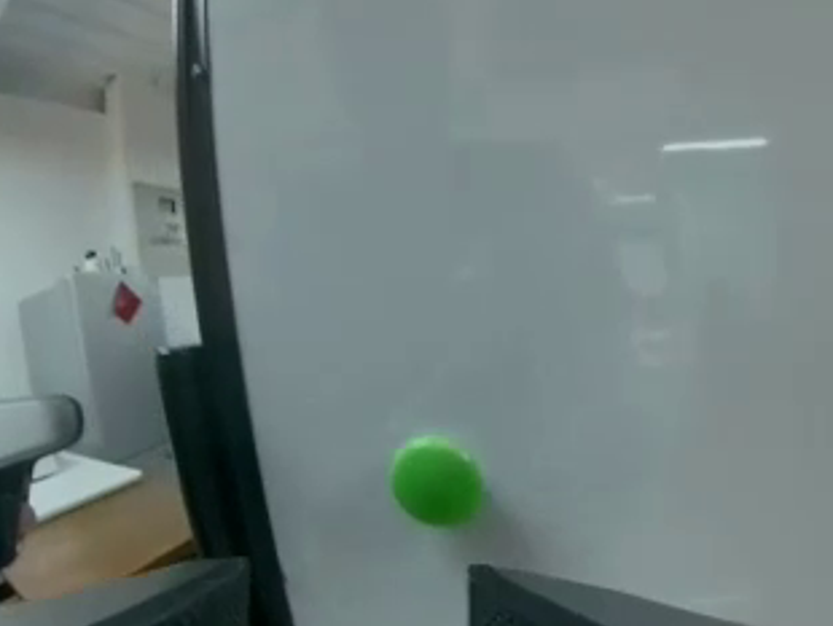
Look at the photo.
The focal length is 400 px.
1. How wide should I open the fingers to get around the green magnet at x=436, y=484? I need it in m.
It measures about 0.035 metres.
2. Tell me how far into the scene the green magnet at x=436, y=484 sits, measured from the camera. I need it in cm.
It's 14.3 centimetres away.
